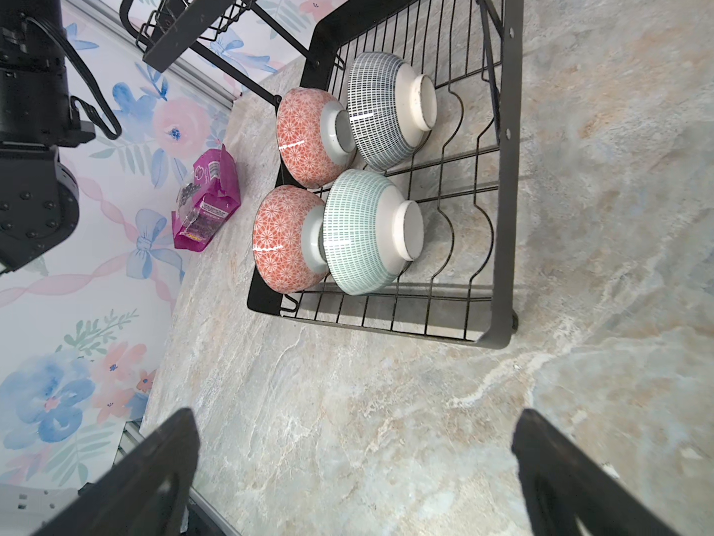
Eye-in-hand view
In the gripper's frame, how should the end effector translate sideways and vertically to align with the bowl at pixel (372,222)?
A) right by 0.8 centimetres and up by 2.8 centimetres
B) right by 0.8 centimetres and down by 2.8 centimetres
B
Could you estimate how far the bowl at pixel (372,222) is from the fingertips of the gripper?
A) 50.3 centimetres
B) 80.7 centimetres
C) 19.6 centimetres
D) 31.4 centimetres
C
